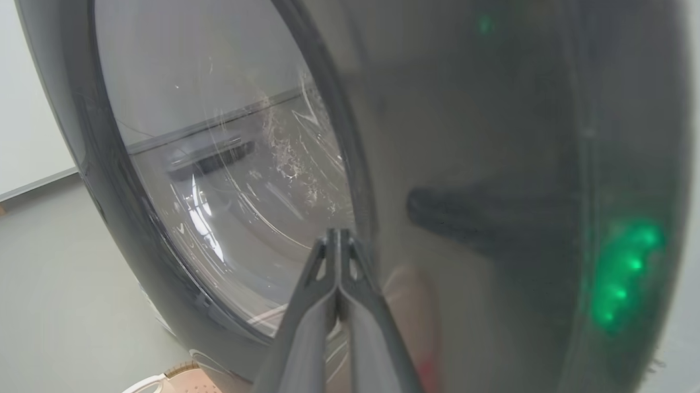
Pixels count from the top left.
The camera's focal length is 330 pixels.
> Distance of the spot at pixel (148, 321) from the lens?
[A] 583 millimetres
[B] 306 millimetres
A
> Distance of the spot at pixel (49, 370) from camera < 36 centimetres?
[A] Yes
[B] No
B
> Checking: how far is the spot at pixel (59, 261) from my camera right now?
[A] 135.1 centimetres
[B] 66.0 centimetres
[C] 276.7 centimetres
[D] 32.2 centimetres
B
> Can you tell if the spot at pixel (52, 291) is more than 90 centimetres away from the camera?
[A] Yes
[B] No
B
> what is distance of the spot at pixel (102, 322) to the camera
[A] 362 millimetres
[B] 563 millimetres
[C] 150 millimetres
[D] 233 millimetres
B
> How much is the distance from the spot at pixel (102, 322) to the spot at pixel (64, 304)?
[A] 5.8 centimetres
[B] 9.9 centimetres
B
